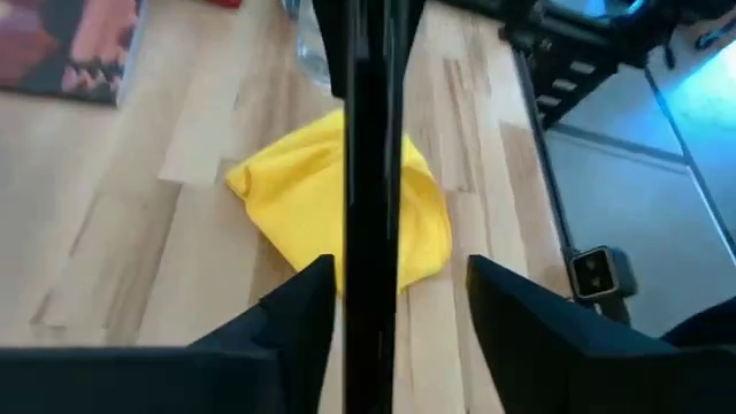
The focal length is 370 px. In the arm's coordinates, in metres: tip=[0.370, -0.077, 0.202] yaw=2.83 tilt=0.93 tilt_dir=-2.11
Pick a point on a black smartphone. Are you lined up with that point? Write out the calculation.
Black smartphone: at (370, 137)
Where the gripper would land if lowered straight down: (306, 372)
Gap right in the picture ≈ -0.023 m (measured in the arm's xy plane; from this camera angle, the point appears right of the landing spot)
Gap up in the picture ≈ 0.012 m
Picture right, in the arm's axes = (cos(yaw), sin(yaw)) = (cos(2.83), sin(2.83)) = (-0.952, 0.307)
Picture up, in the arm's axes = (-sin(yaw), cos(yaw)) = (-0.307, -0.952)
Move = gap right · picture right + gap up · picture up = -0.023 · (-0.952, 0.307) + 0.012 · (-0.307, -0.952) = (0.018, -0.018) m
New position = tip + move = (0.370, -0.077) + (0.018, -0.018) = (0.388, -0.095) m
Length of the move = √(0.018² + (-0.018)²) = 0.025 m
Lined up (within 0.02 m)? 0.025 ≥ 0.02, so no
